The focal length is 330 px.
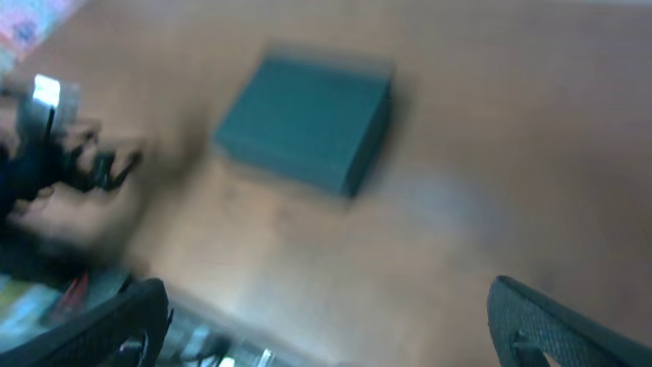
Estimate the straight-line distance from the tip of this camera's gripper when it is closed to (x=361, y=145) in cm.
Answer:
33.3

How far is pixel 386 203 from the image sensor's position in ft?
1.488

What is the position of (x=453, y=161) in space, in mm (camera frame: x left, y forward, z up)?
(-185, 466, 28)

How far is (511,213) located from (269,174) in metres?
0.335

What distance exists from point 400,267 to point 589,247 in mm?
219

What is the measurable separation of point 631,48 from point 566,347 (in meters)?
0.653

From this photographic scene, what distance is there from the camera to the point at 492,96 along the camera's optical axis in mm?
504

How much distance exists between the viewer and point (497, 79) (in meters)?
0.518

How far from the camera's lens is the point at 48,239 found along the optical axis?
0.526 meters

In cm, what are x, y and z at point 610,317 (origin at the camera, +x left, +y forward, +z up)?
(-30.6, 34.8, -14.4)

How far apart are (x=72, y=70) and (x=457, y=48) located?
807 millimetres

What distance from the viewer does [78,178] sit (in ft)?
1.318

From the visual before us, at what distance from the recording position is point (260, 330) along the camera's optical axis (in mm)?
406

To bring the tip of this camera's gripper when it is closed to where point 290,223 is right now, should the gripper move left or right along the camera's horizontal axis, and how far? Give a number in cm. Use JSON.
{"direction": "left", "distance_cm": 4.5}

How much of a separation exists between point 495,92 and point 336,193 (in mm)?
303

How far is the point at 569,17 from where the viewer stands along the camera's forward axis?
1.799 feet

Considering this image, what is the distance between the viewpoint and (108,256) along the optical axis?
49.4cm

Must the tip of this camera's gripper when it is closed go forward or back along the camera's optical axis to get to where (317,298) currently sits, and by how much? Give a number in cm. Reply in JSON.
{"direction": "forward", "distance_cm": 31.7}

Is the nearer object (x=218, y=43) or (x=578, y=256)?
(x=578, y=256)

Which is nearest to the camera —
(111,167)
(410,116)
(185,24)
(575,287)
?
(575,287)

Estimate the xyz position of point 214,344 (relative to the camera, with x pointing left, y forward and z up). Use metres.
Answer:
(0.129, 0.391, -0.193)

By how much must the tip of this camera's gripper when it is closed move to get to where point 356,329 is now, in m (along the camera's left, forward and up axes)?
(-0.039, 0.292, -0.139)

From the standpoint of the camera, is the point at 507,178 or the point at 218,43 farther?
the point at 218,43

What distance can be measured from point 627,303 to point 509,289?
40.2 cm

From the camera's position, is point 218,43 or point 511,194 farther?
point 218,43

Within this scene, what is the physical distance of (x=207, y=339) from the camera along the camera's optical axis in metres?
0.395

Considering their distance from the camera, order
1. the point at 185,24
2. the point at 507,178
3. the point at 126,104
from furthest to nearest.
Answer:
the point at 185,24 > the point at 126,104 > the point at 507,178
